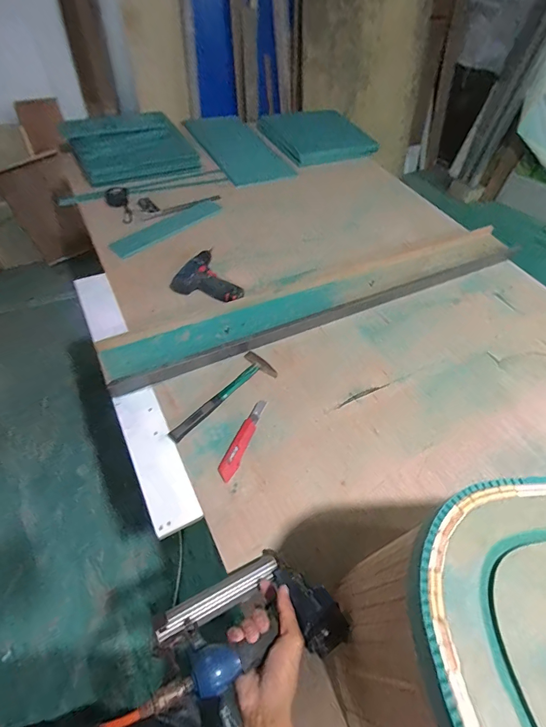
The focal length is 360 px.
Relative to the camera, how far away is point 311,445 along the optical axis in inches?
29.93

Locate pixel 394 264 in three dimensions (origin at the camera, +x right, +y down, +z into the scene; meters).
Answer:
(0.376, -0.309, 1.130)

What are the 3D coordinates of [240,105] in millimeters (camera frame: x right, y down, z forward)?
(-190, -1495, 2102)

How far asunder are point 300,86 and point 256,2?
1.508ft

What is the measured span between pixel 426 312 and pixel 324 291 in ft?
0.951

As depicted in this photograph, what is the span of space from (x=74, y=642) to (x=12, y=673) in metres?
0.171

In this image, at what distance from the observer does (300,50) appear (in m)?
2.033

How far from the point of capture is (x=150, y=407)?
0.778 meters

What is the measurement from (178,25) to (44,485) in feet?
6.988

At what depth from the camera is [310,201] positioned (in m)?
1.299

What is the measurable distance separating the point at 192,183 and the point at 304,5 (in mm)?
1402

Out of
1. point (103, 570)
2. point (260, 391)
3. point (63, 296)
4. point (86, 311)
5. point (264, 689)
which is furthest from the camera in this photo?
point (63, 296)

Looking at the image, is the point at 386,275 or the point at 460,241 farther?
the point at 460,241

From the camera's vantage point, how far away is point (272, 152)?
1449mm

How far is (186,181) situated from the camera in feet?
4.504

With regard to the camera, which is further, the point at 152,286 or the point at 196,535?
the point at 196,535

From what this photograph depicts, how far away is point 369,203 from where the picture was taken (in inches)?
50.55

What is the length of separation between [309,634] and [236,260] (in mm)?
899

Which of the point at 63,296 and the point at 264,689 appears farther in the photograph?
the point at 63,296

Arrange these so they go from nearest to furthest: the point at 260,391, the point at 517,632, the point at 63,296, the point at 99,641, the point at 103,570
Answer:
the point at 517,632, the point at 260,391, the point at 99,641, the point at 103,570, the point at 63,296

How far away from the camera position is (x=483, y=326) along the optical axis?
100.2 centimetres

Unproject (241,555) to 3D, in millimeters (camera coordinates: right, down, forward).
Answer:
(-55, 332, 628)

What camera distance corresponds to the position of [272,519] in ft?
2.181
